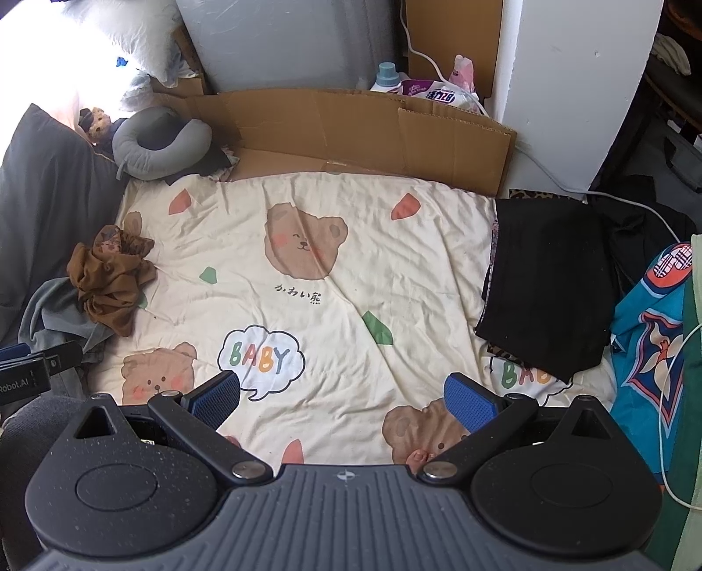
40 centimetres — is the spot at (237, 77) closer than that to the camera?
No.
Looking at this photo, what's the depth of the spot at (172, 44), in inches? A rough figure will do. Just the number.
22
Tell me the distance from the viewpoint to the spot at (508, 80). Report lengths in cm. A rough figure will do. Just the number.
44
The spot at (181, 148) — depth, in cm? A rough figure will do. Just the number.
72
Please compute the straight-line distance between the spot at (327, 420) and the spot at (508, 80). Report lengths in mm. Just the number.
675
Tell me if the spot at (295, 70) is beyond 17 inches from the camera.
Yes.
